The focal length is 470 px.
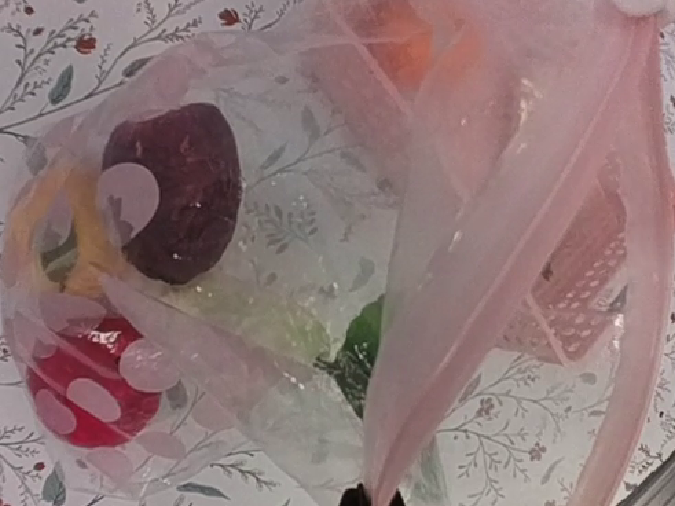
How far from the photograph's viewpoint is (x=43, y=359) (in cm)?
18.0

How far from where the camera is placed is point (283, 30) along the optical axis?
31.5 centimetres

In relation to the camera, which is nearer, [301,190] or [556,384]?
[301,190]

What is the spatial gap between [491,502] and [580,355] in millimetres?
144

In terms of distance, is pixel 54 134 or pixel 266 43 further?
pixel 266 43

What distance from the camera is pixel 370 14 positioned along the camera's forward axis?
30.2 centimetres

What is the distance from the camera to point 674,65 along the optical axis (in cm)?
47.9

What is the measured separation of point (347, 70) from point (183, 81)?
11.1cm

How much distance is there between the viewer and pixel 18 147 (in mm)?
259

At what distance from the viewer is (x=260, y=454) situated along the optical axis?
0.285 metres

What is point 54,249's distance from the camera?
19.6 centimetres

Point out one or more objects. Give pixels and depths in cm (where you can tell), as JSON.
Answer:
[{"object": "pink zipper strip", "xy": [512, 289]}, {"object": "dark purple fruit", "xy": [182, 187], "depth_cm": 20.0}]

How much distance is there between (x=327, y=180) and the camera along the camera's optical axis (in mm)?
303

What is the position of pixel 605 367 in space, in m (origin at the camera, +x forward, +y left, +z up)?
(0.360, -0.237, -0.101)

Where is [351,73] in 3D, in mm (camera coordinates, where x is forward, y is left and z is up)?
(305, -8, 123)

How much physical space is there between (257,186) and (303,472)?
18.9cm

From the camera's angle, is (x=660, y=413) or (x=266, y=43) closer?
(x=266, y=43)

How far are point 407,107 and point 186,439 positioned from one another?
10.13 inches
